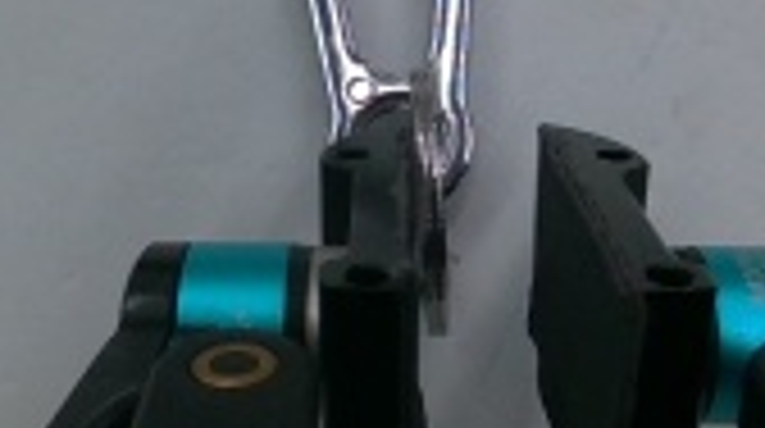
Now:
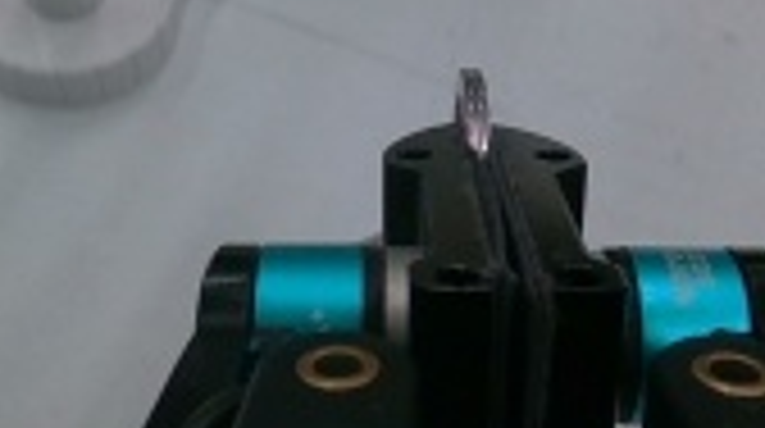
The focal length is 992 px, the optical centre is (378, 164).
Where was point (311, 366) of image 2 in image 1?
on the gripper
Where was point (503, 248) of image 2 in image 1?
on the gripper
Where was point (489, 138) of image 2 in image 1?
moved
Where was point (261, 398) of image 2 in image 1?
on the gripper
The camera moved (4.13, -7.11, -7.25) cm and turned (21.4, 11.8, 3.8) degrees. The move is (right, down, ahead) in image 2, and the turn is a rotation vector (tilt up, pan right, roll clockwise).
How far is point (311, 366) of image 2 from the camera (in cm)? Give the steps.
Match in image 1: it moves with the camera, so can't triangulate
Depth by eye ≈ 7.3 cm
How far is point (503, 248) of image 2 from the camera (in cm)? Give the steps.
Match in image 1: it moves with the camera, so can't triangulate
Depth by eye ≈ 8.9 cm
